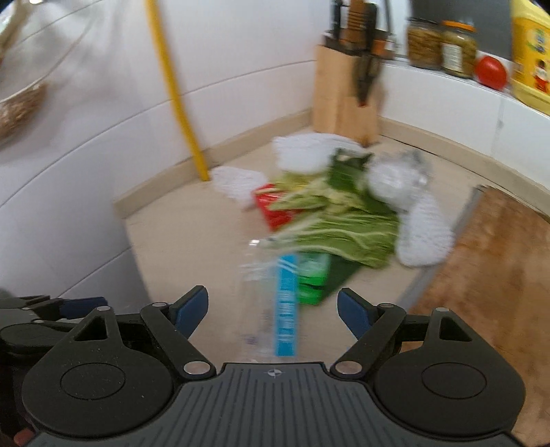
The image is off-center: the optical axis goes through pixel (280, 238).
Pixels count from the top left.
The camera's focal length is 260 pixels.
Query: Output the position of the blue label relative to the camera: x, y, z in cm, axes x right, y down, z forward.
Result: (0.5, 6.2, 24.0)
